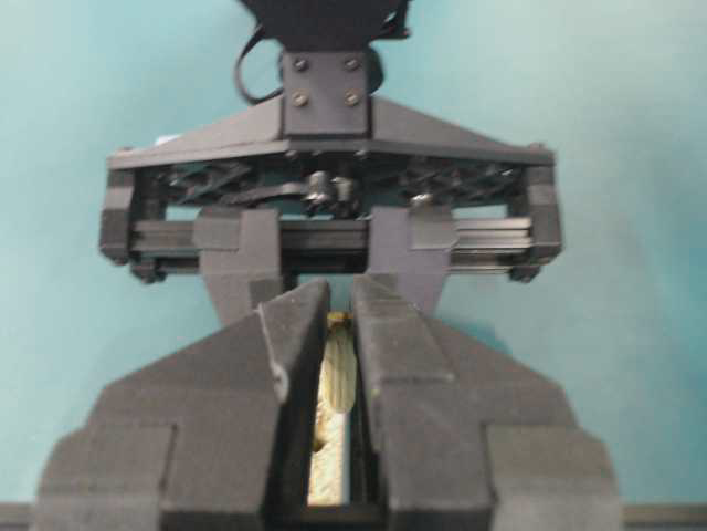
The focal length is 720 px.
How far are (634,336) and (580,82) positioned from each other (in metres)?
0.200

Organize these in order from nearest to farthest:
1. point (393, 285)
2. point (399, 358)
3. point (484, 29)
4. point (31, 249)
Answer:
point (399, 358)
point (393, 285)
point (31, 249)
point (484, 29)

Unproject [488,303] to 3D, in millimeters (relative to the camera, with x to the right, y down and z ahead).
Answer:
(64, 13, 328)

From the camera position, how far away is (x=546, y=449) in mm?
78

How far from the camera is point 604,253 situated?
349 mm

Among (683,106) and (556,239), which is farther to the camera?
(683,106)

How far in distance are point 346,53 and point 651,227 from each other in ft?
0.621

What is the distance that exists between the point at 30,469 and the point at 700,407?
0.870 feet

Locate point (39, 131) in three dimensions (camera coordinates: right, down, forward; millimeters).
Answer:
(-171, -80, 396)

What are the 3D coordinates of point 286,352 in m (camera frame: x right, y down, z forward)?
(-0.009, 0.011, 0.105)

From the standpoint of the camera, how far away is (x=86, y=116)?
1.325 ft

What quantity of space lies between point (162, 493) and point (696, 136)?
41.3 centimetres

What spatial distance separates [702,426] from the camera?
0.931 feet

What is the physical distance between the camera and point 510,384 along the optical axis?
0.089 metres

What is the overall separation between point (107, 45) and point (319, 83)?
26.2cm

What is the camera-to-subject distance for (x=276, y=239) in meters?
0.260

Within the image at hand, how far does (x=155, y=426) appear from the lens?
0.081 m

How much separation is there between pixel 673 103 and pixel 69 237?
13.98 inches

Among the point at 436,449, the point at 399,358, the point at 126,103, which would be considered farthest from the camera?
the point at 126,103

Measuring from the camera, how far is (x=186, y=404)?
84mm

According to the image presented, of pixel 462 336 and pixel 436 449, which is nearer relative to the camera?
pixel 436 449

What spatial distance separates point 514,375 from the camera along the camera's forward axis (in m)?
0.092

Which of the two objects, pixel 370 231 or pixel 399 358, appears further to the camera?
pixel 370 231
